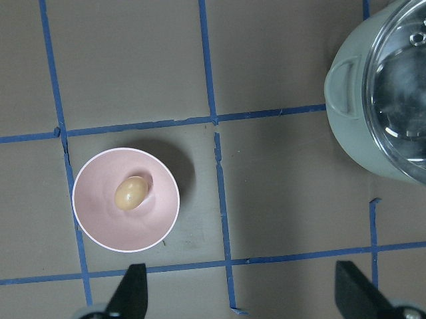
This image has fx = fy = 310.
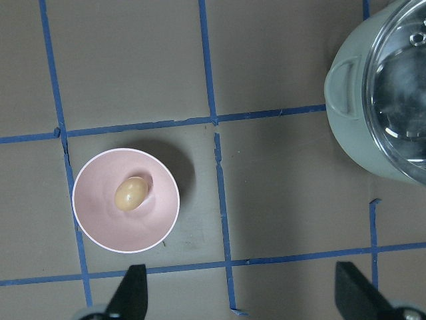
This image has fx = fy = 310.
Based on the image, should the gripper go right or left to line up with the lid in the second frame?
right
